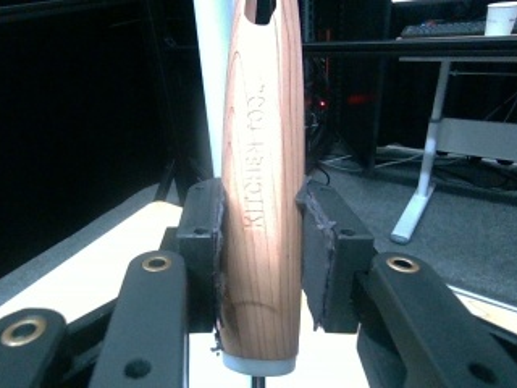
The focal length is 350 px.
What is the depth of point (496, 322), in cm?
39.8
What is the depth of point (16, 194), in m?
1.205
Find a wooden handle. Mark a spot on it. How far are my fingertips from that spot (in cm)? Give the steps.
Where the fingertips would meet: pixel (251, 214), depth ≈ 11.2 cm
Wooden handle: pixel (264, 105), depth ≈ 9.2 cm
Forward = object depth − fingertip depth = 9.2 − 11.2 = -2.0 cm
Right of the fingertips ≈ 0.2 cm
Down from the fingertips ≈ -2.9 cm
Distance = √(forward² + right² + down²) = √((-2.0)² + 0.2² + (-2.9)²) = 3.5 cm
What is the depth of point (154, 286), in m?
0.063
